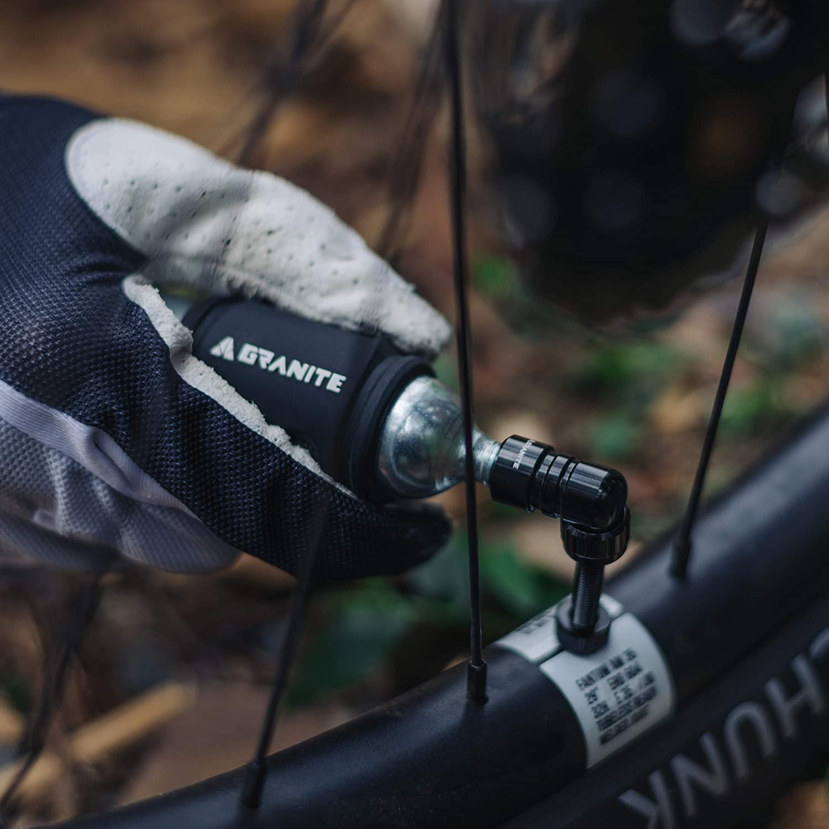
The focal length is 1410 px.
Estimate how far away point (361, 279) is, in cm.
30.3
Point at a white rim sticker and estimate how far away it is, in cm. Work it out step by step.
Pixel: (615, 688)
Endpoints: (588, 767), (638, 620)
Apparent size = sqrt((638 - 588)^2 + (767 - 620)^2) = 155 px
Actual size: about 3.4 cm
Depth = focal length * actual size / apparent size = 1410 * 3.4 / 155 = 30.9 cm
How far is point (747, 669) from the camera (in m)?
0.325
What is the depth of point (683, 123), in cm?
42.6
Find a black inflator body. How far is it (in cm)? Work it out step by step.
Pixel: (308, 379)
Endpoints: (192, 306), (381, 425)
Apparent size = sqrt((381 - 192)^2 + (425 - 306)^2) = 223 px
Actual size: about 4.6 cm
Depth = focal length * actual size / apparent size = 1410 * 4.6 / 223 = 29.1 cm
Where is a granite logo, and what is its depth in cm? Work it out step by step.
Pixel: (278, 365)
Endpoints: (215, 345), (342, 383)
Apparent size = sqrt((342 - 215)^2 + (383 - 345)^2) = 133 px
Actual size: about 2.7 cm
Depth = focal length * actual size / apparent size = 1410 * 2.7 / 133 = 28.6 cm
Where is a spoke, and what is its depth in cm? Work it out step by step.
Pixel: (715, 409)
Endpoints: (676, 576), (765, 220)
Apparent size = sqrt((765 - 676)^2 + (576 - 220)^2) = 367 px
Actual size: about 8.1 cm
Depth = focal length * actual size / apparent size = 1410 * 8.1 / 367 = 31.1 cm
